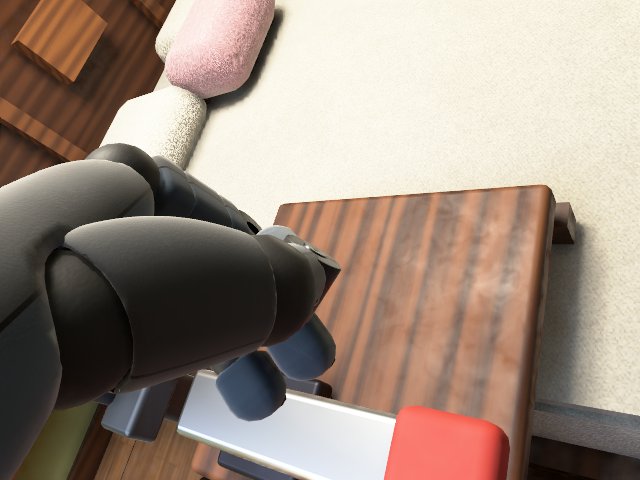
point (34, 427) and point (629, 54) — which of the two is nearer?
point (34, 427)

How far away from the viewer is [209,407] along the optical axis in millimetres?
423

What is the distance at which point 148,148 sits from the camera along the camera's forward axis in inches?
49.03

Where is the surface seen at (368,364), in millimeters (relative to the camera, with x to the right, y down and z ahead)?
(60, 154, 604)

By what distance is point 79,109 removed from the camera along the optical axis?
1548 mm

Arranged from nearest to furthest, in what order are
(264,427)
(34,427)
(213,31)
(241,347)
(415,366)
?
1. (34,427)
2. (241,347)
3. (264,427)
4. (415,366)
5. (213,31)

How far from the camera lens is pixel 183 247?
0.255ft

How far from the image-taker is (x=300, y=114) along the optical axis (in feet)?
3.729

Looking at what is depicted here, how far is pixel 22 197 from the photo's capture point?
2.92 inches

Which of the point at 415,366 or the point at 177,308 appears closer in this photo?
the point at 177,308

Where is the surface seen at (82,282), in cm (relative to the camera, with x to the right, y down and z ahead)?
(-3.3, 0.6, 6.7)

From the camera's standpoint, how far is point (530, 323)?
521mm

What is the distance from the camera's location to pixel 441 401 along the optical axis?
0.533m

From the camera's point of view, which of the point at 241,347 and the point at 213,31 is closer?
the point at 241,347

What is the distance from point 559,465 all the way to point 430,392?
0.431 metres

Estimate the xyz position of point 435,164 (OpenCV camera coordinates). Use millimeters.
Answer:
(200, -131, 843)

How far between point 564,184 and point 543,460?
471 mm

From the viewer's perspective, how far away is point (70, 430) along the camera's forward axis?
188.9 centimetres

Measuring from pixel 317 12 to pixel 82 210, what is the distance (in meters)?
1.374

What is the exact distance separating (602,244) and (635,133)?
17.4cm

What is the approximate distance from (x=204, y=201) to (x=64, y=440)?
2.136 meters

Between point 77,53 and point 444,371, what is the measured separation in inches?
57.48

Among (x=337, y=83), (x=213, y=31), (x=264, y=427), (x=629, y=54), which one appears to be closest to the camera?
(x=264, y=427)
